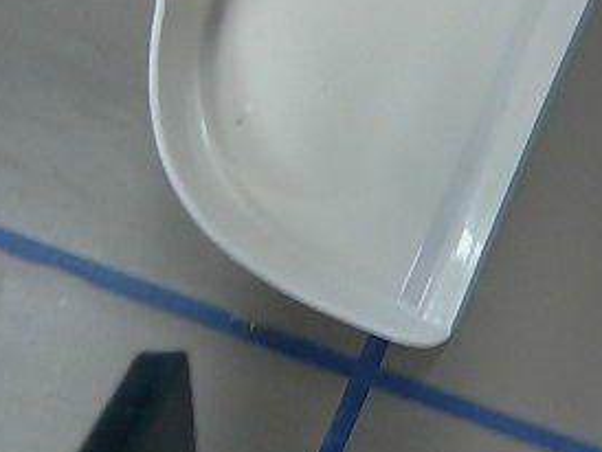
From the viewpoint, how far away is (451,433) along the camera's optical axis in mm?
445

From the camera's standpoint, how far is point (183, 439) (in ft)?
0.447

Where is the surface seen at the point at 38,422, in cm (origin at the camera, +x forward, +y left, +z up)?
(43.6, 10.6, -7.9)

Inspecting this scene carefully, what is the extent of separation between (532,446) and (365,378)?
0.081 metres

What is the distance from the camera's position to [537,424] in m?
0.447

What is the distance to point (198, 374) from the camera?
0.437 meters

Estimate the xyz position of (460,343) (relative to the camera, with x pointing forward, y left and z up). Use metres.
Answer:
(0.442, -0.069, -0.051)

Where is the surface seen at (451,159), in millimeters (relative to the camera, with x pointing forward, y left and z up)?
(427, -64, 28)

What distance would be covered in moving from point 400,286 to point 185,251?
0.091 m

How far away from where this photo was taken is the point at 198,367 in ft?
1.435

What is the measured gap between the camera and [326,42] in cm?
42.1

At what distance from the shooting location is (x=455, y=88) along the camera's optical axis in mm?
424

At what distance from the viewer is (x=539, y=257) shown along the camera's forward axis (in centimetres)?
44.1

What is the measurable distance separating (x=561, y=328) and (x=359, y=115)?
0.130 metres

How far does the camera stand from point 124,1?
425mm

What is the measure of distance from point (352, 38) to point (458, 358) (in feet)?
0.478

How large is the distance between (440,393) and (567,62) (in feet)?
0.507

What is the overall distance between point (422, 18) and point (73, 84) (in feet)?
0.481
